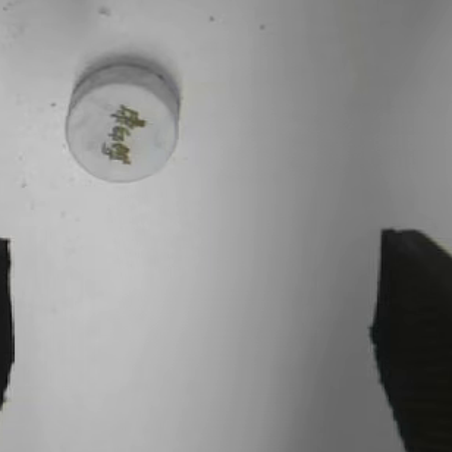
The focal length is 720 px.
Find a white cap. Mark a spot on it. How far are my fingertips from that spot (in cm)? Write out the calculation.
Where the fingertips would meet: pixel (199, 288), depth ≈ 12.1 cm
White cap: pixel (122, 124), depth ≈ 18.1 cm
Ahead = object depth − fingertip depth = 18.1 − 12.1 = 6.0 cm
Right of the fingertips ≈ -2.0 cm
Down from the fingertips ≈ -2.9 cm
Total distance = √(ahead² + right² + down²) = √(6.0² + (-2.0)² + (-2.9)²) = 7.0 cm
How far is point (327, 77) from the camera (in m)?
0.19
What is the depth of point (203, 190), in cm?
20.3
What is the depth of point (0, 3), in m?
0.18
